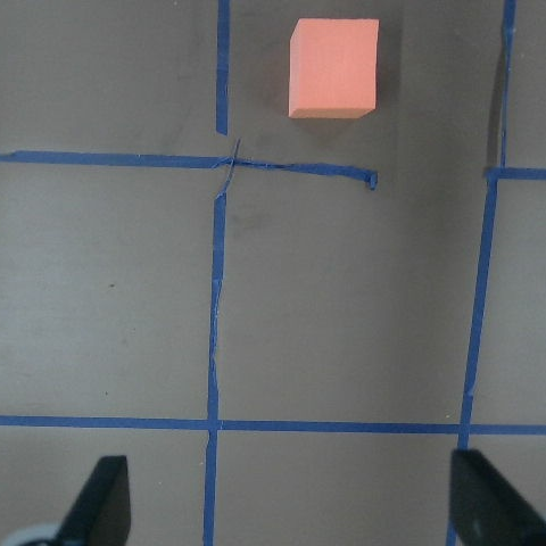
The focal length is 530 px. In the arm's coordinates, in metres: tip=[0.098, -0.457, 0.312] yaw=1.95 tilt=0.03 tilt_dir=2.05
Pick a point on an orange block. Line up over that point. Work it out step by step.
Orange block: at (331, 50)
Where the gripper would land: (251, 302)
Error right in the image ~ 0.062 m
Error up in the image ~ 0.197 m
Image right, in the arm's axes = (cos(yaw), sin(yaw)) = (cos(1.95), sin(1.95)) = (-0.370, 0.929)
Image up, in the arm's axes = (-sin(yaw), cos(yaw)) = (-0.929, -0.370)
Move = error right * image right + error up * image up = 0.062 * (-0.370, 0.929) + 0.197 * (-0.929, -0.370) = (-0.206, -0.015) m
Target = tip + move = (0.098, -0.457) + (-0.206, -0.015) = (-0.108, -0.472) m
Distance to move = sqrt((-0.206)**2 + (-0.015)**2) = 0.207 m
Lined up already (within 0.02 m)? 0.207 >= 0.02, so no
